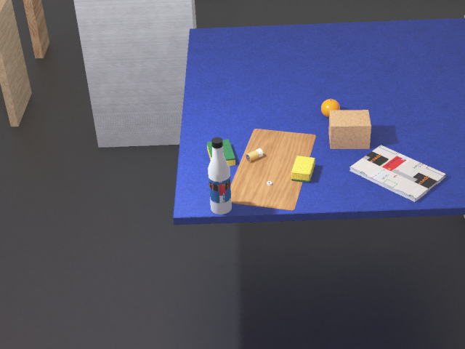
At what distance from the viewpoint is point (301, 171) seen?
2303 millimetres

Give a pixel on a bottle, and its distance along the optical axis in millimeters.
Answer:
(219,179), 2137 millimeters

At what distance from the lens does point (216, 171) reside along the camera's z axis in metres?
2.125

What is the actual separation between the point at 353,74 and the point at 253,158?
0.649m

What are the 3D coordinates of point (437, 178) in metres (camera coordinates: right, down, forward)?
(0.599, 0.012, 2.284)

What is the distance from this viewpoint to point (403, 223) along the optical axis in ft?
10.748

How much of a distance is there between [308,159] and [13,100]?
2.102 m

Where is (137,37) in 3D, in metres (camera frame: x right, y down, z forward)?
(-0.422, -0.610, 3.483)

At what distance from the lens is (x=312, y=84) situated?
9.133 ft

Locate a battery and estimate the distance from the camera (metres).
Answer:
(254, 155), 2.401 metres

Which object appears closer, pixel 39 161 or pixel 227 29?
pixel 227 29

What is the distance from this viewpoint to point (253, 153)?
2402 mm

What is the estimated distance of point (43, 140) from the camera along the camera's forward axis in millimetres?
3903

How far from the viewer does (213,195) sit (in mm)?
2176

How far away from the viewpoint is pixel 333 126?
2.402 meters

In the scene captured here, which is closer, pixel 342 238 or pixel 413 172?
pixel 413 172

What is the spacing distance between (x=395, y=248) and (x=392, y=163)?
88.4 cm

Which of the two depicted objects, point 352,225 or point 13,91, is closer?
point 352,225

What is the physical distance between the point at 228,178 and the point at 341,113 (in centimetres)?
51.3
